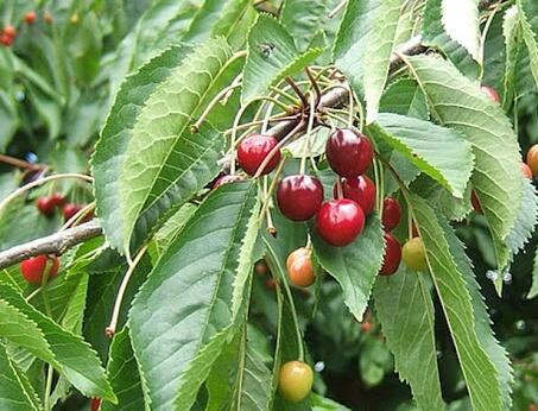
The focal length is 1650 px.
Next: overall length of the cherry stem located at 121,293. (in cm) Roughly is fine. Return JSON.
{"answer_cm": 4}
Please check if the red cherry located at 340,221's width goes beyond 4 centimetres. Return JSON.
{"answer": false}
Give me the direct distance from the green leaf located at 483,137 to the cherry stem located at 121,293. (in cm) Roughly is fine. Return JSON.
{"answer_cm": 17}
